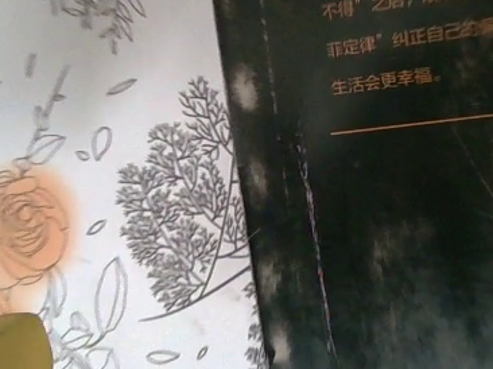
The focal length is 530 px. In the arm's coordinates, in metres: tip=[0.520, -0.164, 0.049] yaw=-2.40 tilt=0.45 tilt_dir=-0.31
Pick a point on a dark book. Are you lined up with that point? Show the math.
Dark book: pixel (474, 148)
Going straight down, the gripper lands at: (325, 303)
Gap right in the image ≈ 0.029 m
Gap up in the image ≈ 0.032 m
Image right, in the arm's axes = (cos(yaw), sin(yaw)) = (cos(-2.40), sin(-2.40)) = (-0.737, -0.675)
Image up, in the arm's axes = (-sin(yaw), cos(yaw)) = (0.675, -0.737)
Move = gap right × image right + gap up × image up = 0.029 × (-0.737, -0.675) + 0.032 × (0.675, -0.737) = (0.000, -0.043) m
New position = tip + move = (0.520, -0.164) + (0.000, -0.043) = (0.520, -0.207) m
Length of the move = √(0.000² + (-0.043)²) = 0.043 m
Lined up (within 0.02 m)? 0.043 ≥ 0.02, so no
